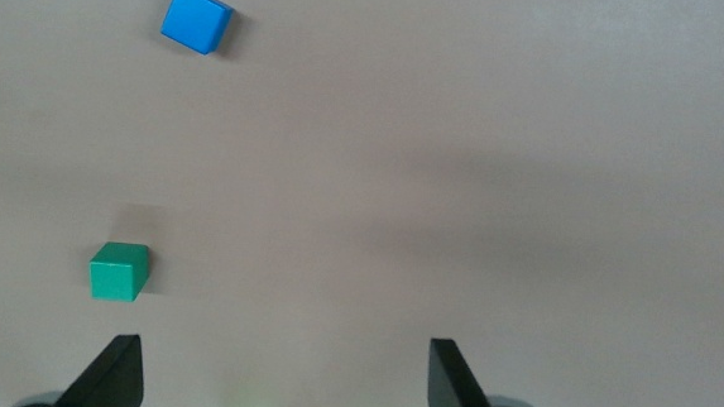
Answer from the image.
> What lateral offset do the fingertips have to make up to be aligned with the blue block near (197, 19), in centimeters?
Left 10.6 centimeters.
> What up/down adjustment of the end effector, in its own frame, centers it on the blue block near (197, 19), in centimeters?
Up 17.0 centimeters.
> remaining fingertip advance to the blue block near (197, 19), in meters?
0.325 meters.
